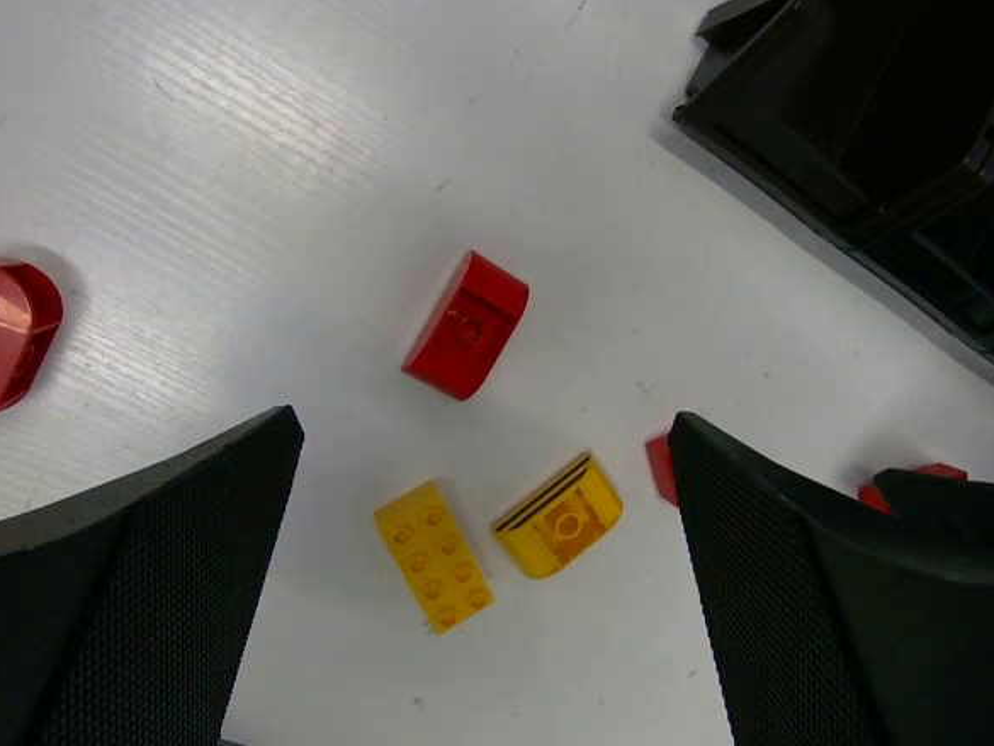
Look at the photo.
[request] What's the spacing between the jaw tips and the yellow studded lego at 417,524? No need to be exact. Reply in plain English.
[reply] Looks like 17 centimeters.
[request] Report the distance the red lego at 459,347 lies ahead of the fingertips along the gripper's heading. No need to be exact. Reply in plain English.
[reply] Still 10 centimeters.
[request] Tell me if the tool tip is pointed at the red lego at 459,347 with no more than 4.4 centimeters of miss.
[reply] no
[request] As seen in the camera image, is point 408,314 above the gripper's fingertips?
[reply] Yes.
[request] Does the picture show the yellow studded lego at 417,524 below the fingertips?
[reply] Yes.
